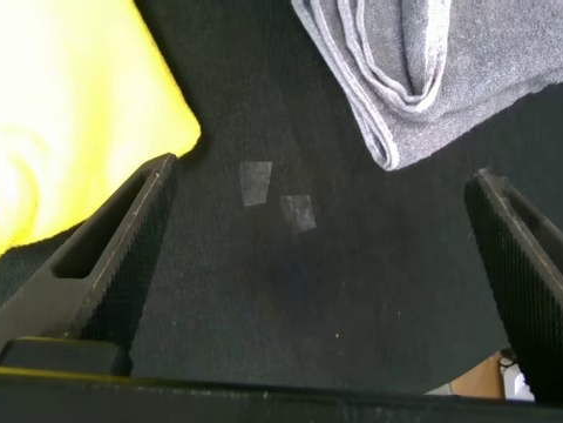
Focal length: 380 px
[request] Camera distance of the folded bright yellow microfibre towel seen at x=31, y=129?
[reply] 0.165 m
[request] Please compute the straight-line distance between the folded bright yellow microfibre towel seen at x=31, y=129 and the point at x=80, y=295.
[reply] 0.126 m
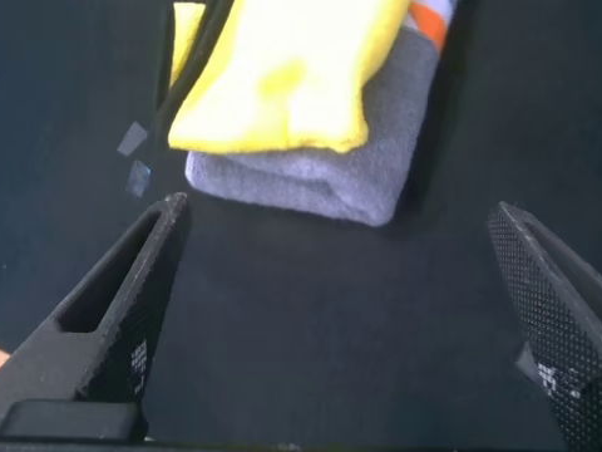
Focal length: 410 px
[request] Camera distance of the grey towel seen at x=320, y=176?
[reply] 0.253 m
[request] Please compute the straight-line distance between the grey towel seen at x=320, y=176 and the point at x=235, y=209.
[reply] 0.089 m
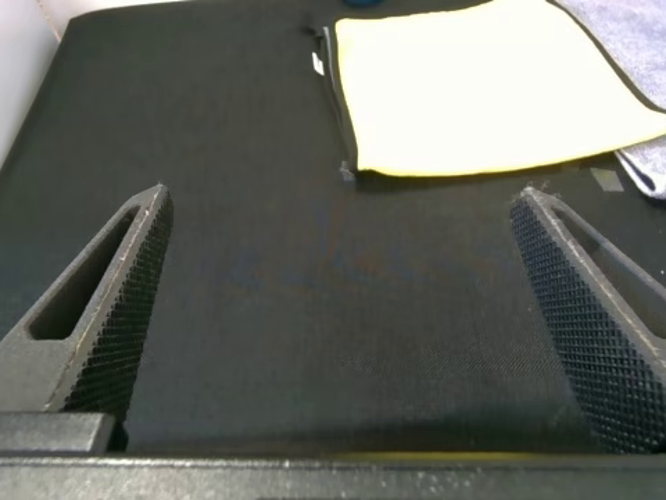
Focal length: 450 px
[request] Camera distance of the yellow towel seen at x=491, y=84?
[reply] 0.496 m
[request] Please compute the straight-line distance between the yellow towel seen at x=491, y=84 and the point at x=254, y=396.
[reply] 0.407 m
